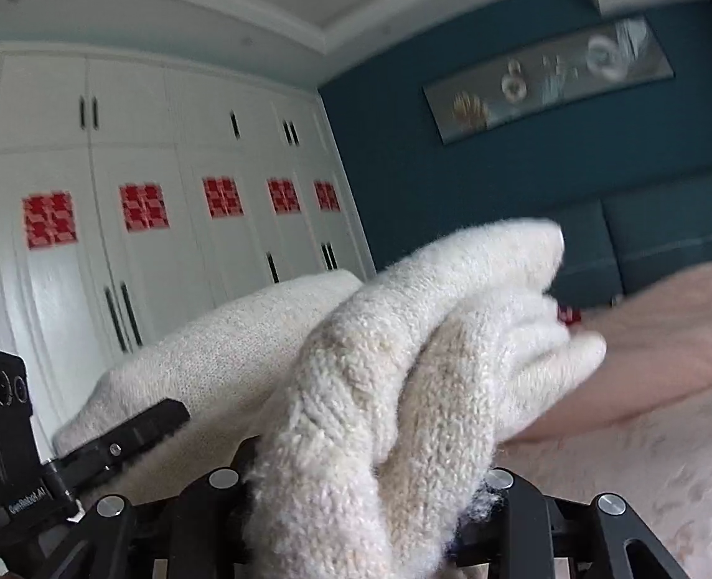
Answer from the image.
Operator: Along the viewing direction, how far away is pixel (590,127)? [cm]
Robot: 161.7
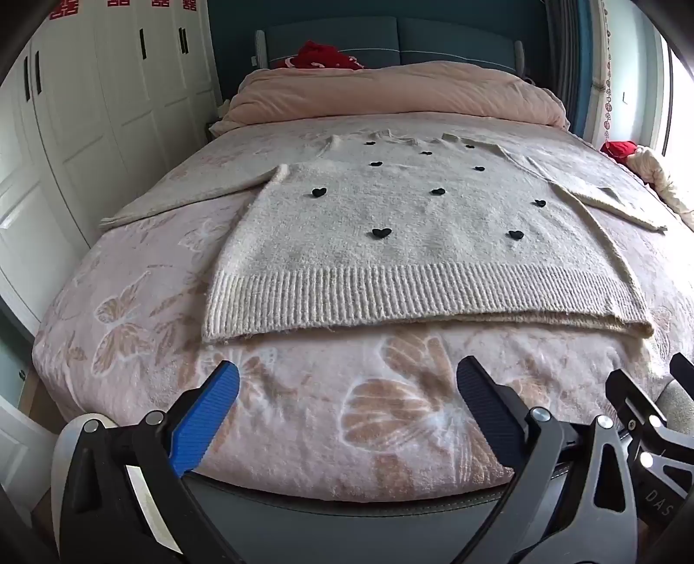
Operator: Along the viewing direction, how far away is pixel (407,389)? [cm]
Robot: 16.9
